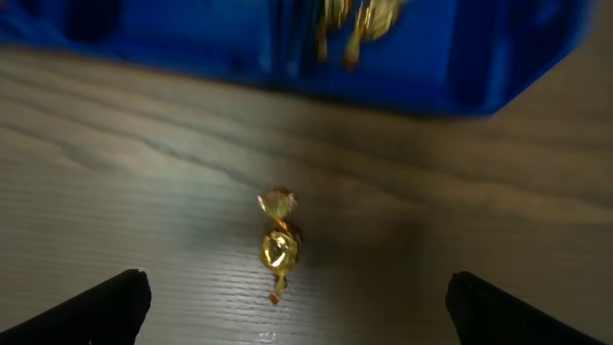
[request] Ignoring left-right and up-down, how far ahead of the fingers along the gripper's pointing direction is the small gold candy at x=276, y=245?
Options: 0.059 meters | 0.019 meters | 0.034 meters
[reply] 0.059 meters
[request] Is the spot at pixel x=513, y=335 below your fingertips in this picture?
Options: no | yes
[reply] yes
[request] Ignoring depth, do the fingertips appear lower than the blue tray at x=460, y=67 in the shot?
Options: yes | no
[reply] yes
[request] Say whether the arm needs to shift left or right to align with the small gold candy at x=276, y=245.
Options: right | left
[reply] left
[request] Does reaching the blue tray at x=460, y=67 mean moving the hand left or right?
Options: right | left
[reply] right
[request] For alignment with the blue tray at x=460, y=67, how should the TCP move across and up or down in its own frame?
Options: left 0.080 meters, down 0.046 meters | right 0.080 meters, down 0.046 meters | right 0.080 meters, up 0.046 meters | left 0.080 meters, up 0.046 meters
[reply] right 0.080 meters, up 0.046 meters
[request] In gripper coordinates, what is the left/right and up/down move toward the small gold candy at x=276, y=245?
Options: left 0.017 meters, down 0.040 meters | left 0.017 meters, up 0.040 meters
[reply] left 0.017 meters, down 0.040 meters
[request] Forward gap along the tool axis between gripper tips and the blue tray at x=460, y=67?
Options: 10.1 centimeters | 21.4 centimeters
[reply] 10.1 centimeters
